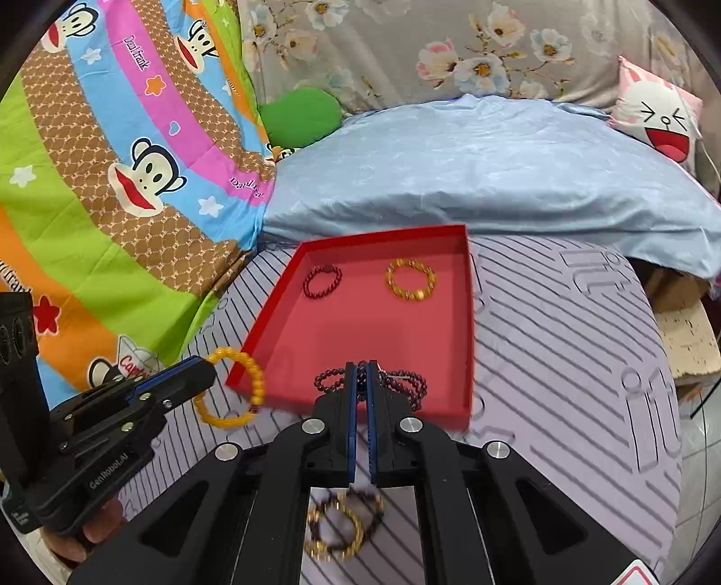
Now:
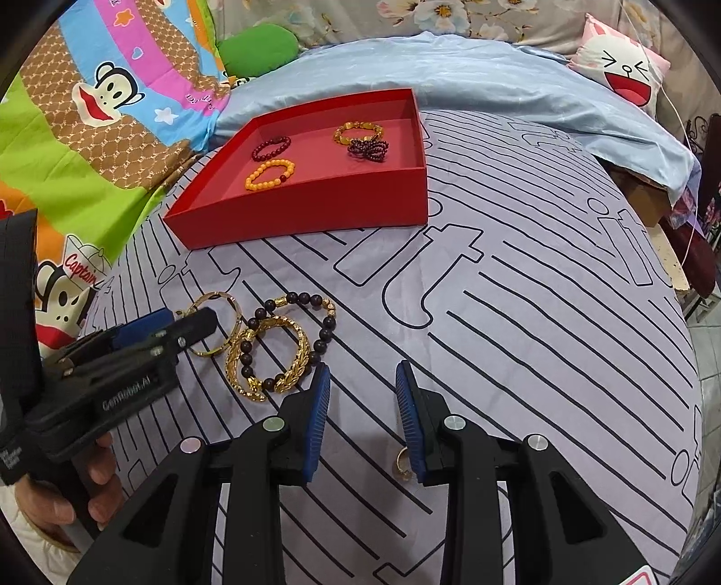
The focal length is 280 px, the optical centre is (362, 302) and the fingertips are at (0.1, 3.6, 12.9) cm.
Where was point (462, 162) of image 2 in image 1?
[512, 337]
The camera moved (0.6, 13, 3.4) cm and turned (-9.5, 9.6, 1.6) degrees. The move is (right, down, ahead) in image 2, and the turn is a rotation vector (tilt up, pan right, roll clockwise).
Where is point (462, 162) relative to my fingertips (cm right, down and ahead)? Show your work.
Same point in image 1: (512, 337)
Lens distortion: too large to triangulate
Depth ≈ 24.4 cm
Right of the camera ≈ 10.1 cm
Down from the camera ≈ -14.2 cm
From the fingertips = (right, down, depth) - fingertips = (10.1, -14.2, 24.4) - (0.1, 3.6, 12.9) = (10.0, -17.8, 11.5) cm
Between the fingers? no
